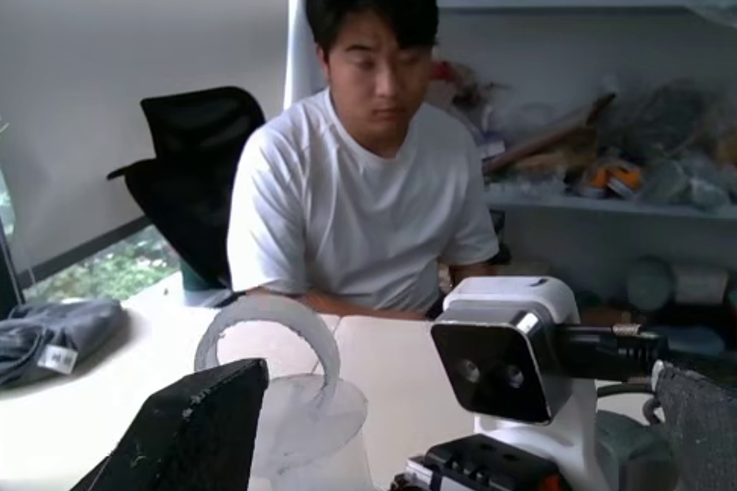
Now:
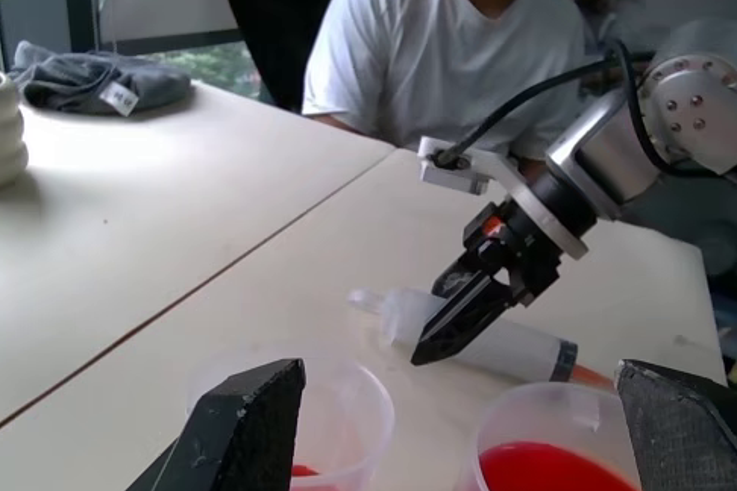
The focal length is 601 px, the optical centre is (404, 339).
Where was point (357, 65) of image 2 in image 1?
[276, 235]
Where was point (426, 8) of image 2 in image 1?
[327, 166]
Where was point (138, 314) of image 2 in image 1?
out of view
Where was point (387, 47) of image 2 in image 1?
[300, 211]
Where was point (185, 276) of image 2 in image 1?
out of view
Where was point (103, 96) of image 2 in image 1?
[41, 362]
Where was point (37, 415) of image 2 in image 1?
out of view
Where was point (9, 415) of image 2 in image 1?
out of view
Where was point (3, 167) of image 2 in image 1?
out of view
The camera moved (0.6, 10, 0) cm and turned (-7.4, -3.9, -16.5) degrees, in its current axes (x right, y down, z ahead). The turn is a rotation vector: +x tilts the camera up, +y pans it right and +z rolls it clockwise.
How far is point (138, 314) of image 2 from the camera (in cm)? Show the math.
Same point in image 1: out of view, so can't triangulate
Depth: about 37.9 cm
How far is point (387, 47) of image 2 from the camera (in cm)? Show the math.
Same point in image 1: (300, 211)
Lens distortion: small
Corrected for the turn = (300, 211) rotated by (7.4, 3.9, 16.5) degrees = (391, 110)
Parallax in y = 110 - 47 = 63 px
Pixels from centre = 110 - 339 = -229 px
Depth = (focal length * move down - pixels from centre * move ahead) / parallax = (601 * 10 - (-229) * 0) / 63 = (6010 - 0) / 63 = 6010 / 63 = 95.4 cm
